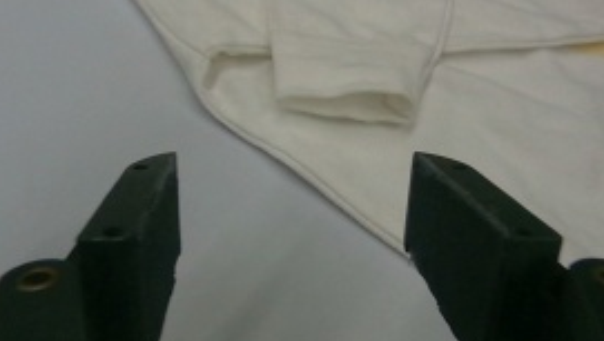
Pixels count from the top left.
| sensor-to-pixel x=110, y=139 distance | 0.176 m |
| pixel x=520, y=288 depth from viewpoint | 0.076 m |
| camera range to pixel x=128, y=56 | 0.202 m |
